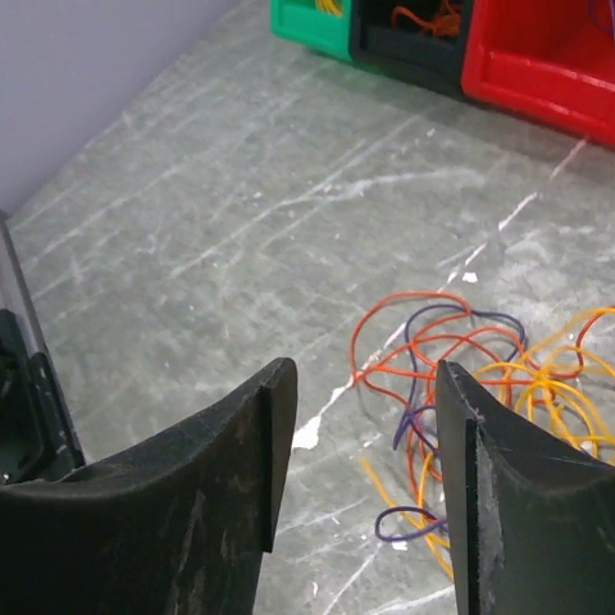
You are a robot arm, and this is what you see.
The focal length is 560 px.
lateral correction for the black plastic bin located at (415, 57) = right
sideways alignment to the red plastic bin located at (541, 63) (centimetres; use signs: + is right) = 9.0
